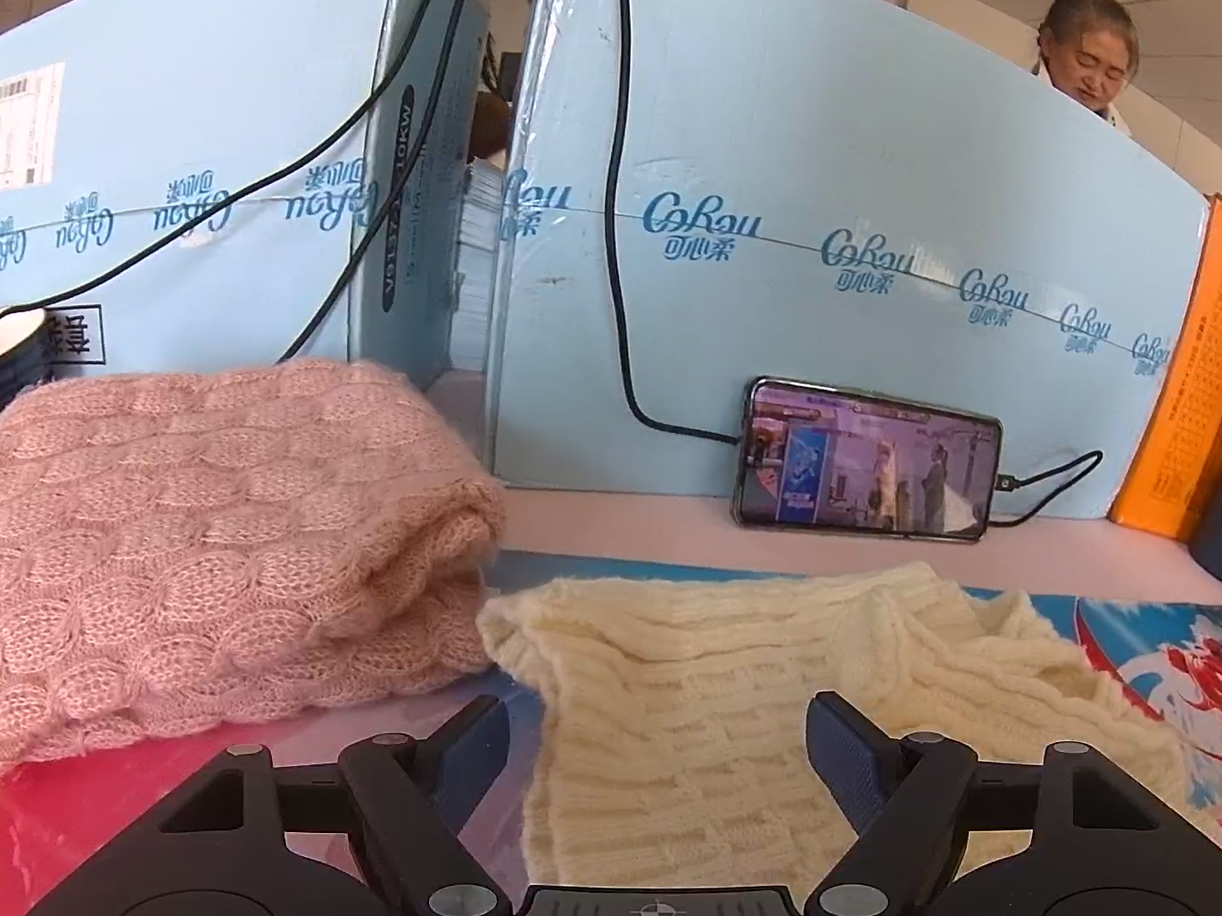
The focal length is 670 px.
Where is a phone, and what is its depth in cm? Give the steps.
Location: (869, 462)
Edges: (861, 535), (875, 395)
Size in the image = √((875 - 861)² + (535 - 395)²) = 141 px
True size ≈ 7.4 cm
Depth = focal length × true size / size in the image = 670 × 7.4 / 141 = 35.2 cm
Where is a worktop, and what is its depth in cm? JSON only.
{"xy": [623, 529], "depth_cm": 30.9}
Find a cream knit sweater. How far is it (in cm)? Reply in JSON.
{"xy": [748, 716], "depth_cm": 19.7}
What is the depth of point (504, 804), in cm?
16.7
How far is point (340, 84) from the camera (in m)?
0.21
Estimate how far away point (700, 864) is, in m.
0.15
